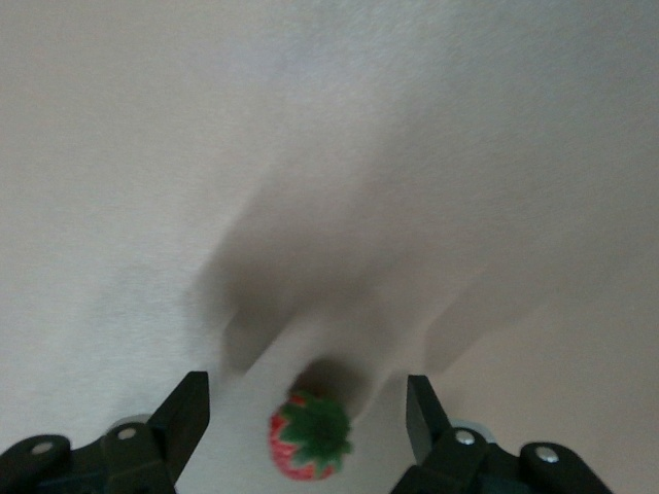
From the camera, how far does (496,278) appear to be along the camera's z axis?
15.5 centimetres

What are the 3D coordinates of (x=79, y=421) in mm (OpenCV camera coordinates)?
(-110, 74, 171)

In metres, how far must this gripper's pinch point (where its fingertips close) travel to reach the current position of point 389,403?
0.04

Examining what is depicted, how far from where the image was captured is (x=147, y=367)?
0.17 metres

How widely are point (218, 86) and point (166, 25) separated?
26 mm

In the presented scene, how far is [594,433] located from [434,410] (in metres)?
0.10

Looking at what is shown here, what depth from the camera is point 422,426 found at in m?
0.13

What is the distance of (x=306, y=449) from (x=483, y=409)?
7.7cm

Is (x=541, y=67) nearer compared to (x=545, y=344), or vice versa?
(x=541, y=67)

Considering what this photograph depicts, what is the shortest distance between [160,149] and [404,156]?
8.9 centimetres

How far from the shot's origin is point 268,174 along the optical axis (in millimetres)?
146

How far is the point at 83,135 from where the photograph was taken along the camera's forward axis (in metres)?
0.14

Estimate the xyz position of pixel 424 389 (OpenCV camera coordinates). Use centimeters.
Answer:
(3.2, 4.8, 13.9)

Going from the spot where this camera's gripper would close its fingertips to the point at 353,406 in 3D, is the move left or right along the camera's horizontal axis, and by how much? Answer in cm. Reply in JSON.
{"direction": "right", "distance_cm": 1.9}

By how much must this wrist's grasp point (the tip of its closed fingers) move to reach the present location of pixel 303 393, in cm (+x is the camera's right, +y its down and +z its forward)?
(-0.2, -0.5, -0.4)

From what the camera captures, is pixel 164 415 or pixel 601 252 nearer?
pixel 164 415

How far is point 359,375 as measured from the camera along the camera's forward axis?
165 mm

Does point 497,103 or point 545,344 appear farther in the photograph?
point 545,344

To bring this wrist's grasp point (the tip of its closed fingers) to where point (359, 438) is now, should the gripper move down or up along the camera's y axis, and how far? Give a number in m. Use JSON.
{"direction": "down", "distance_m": 0.019}

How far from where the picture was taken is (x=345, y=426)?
0.503ft

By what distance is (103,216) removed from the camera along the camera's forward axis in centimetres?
15.0

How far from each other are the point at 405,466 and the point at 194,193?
0.15 meters

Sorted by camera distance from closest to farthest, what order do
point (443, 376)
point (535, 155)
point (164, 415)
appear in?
point (164, 415) < point (535, 155) < point (443, 376)

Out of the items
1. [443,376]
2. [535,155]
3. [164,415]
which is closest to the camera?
[164,415]

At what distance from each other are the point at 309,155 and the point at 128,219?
73mm

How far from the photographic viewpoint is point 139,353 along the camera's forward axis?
0.536ft

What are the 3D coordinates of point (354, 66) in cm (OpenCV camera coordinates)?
(0.8, -6.4, 13.8)
